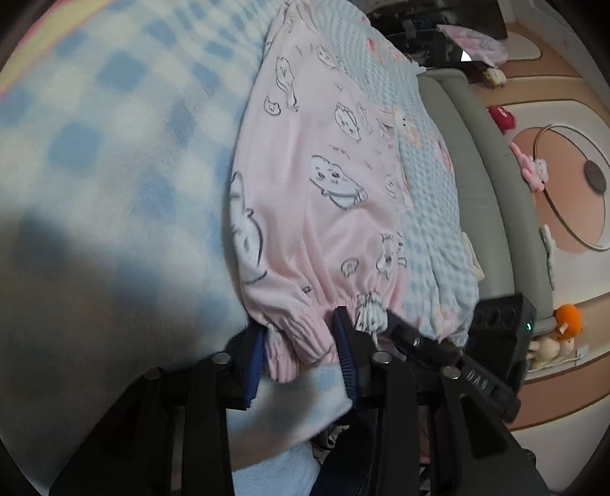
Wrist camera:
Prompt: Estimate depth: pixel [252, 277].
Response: Approx. 8.4 cm

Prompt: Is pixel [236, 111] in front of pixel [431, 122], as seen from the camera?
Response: Yes

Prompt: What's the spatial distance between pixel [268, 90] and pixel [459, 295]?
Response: Approx. 51.5 cm

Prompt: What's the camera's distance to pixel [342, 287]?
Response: Approx. 11.9 cm

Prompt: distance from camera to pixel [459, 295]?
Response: Approx. 42.2 cm

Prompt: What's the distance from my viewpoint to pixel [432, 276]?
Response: Approx. 40.5 cm

